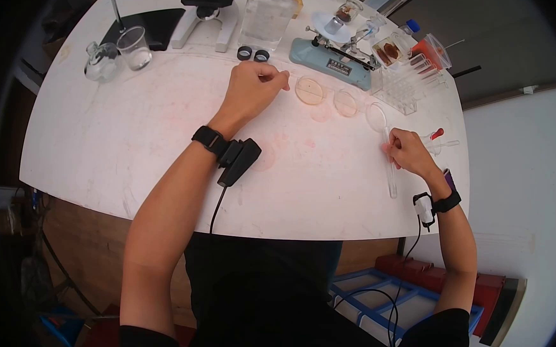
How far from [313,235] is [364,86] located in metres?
0.339

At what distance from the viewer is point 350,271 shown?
1.248 meters

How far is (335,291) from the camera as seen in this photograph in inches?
37.77

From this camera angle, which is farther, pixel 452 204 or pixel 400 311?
pixel 400 311

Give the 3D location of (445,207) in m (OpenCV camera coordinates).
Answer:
(0.308, 0.060, 0.258)

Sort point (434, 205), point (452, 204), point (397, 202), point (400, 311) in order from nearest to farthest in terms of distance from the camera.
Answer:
point (452, 204)
point (434, 205)
point (397, 202)
point (400, 311)

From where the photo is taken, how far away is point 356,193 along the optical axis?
35.5cm

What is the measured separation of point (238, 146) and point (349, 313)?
0.936m

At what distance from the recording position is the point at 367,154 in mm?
373

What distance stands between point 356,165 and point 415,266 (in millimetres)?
1282

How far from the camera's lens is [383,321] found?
0.583m

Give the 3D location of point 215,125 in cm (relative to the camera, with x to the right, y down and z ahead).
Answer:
(-8.0, -6.2, 23.6)

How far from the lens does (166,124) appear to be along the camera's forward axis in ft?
0.873

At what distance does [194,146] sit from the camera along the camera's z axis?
22.7cm

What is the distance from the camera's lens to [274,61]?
1.088ft

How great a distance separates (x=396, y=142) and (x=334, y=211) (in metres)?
0.206

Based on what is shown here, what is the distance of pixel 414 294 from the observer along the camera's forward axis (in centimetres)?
72.8

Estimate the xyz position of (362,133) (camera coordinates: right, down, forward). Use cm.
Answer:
(17.4, -8.4, 37.3)

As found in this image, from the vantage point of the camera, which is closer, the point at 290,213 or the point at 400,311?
the point at 290,213

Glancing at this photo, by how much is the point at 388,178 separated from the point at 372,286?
95.8cm

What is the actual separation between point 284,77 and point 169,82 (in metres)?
0.198

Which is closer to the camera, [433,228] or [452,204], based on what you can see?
[452,204]

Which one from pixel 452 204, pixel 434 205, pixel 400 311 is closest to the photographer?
pixel 452 204
